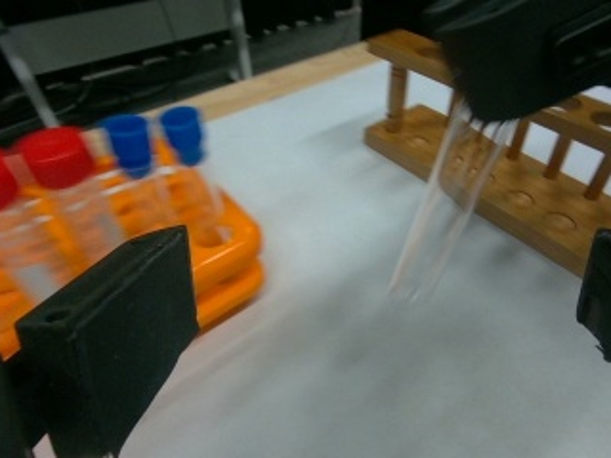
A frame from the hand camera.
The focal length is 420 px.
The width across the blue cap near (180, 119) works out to 1.2 centimeters.
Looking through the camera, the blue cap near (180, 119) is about 15.7 centimeters away.
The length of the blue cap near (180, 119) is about 2.3 centimeters.
